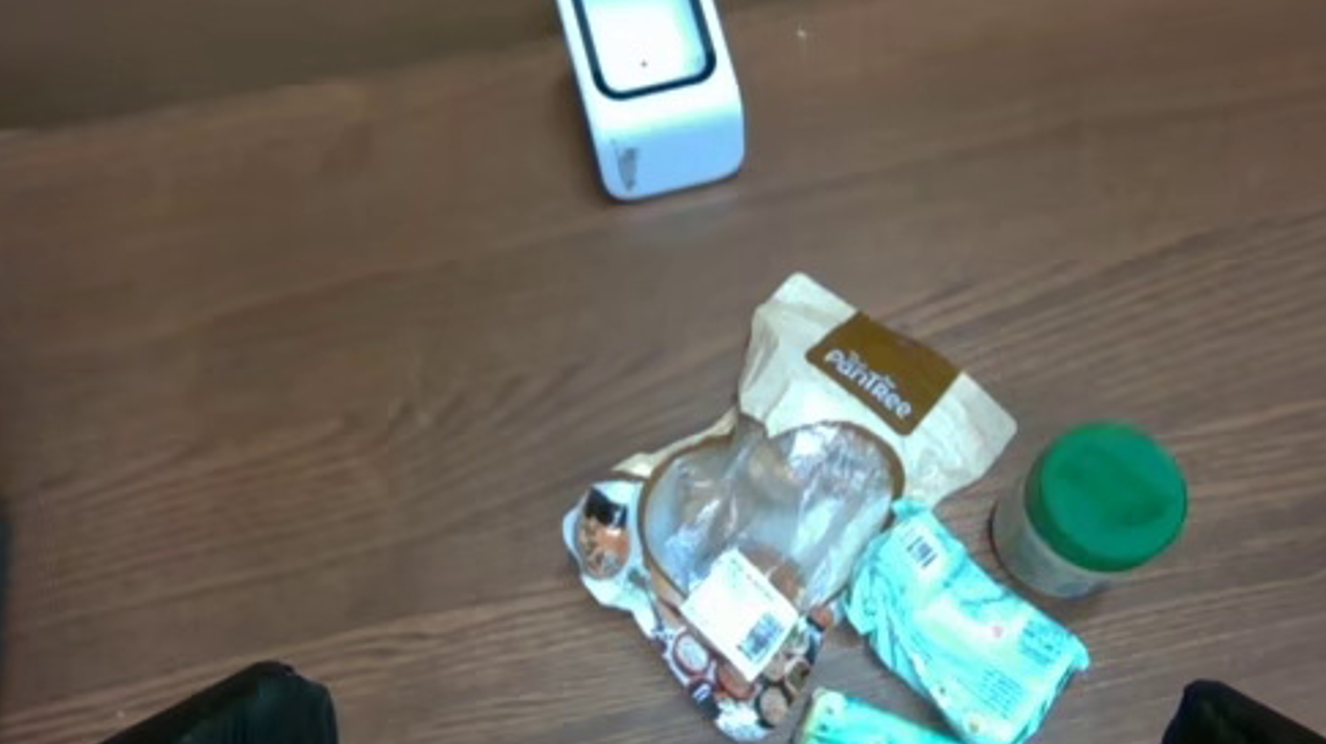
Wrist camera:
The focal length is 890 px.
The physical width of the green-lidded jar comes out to 6.3 cm.
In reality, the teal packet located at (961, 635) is 6.7 cm wide.
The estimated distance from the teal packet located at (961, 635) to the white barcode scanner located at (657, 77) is 34.7 cm.
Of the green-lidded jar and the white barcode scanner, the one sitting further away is the white barcode scanner.
